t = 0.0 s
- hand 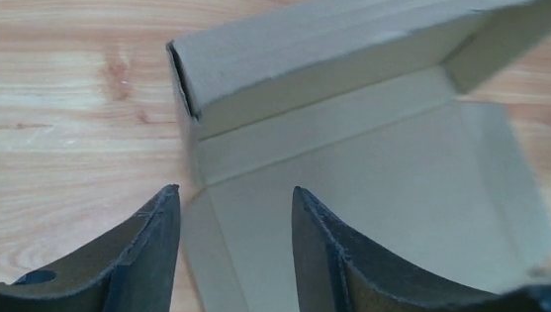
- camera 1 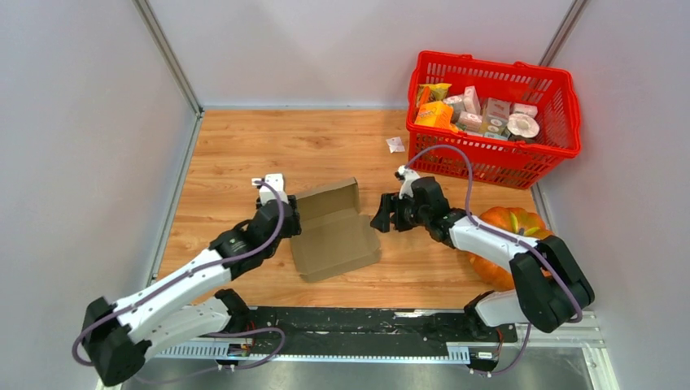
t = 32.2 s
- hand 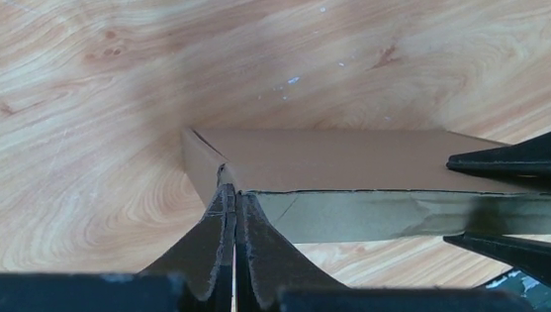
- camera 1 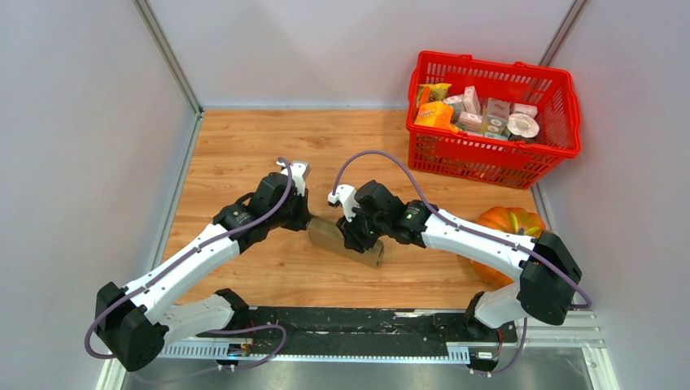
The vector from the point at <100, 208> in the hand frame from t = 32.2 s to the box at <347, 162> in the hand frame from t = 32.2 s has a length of 16.3 cm.
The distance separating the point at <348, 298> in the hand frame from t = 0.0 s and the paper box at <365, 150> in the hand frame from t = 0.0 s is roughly 23.1 cm.
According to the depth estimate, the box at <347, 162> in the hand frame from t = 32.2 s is 20.9 cm from the camera.
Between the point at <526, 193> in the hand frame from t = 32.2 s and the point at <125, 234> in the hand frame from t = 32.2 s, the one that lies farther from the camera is the point at <125, 234> in the hand frame from t = 32.2 s.
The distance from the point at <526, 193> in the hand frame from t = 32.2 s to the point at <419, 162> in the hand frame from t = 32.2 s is 5.0 cm.
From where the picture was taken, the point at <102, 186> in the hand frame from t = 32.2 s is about 26.9 cm away.
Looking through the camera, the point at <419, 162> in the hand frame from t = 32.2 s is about 22.2 cm away.
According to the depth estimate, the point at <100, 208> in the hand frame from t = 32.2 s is 27.0 cm from the camera.
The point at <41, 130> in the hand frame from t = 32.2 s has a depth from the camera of 25.4 cm.
